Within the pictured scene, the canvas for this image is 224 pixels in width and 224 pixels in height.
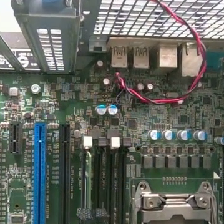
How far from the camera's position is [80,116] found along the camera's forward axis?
21.0 centimetres

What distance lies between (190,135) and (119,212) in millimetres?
88

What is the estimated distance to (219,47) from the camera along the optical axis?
207mm

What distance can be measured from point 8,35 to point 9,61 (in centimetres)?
5.3

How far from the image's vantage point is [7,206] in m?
0.193

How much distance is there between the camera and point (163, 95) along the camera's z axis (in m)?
0.224

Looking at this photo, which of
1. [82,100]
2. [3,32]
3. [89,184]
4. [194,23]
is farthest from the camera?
[82,100]

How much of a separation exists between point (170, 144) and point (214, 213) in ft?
0.235

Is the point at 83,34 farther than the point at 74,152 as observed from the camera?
No

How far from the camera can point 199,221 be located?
0.715 ft

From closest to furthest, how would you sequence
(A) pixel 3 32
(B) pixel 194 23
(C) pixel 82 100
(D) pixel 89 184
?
(A) pixel 3 32 → (B) pixel 194 23 → (D) pixel 89 184 → (C) pixel 82 100

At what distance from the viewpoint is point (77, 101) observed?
21.0 centimetres

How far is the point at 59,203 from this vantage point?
19.8 centimetres

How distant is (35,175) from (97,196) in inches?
2.18

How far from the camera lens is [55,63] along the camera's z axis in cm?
17.9

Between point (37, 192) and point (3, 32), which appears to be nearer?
point (3, 32)

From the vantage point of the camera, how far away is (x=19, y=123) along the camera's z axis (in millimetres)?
193

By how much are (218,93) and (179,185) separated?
0.089 m

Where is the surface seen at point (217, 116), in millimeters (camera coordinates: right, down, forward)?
(93, 5, 231)

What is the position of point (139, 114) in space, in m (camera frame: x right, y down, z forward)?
(0.023, 0.002, 0.219)

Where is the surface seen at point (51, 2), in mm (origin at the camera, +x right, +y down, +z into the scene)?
(-25, -45, 101)

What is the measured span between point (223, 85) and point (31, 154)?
7.10 inches

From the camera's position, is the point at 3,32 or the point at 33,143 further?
the point at 33,143
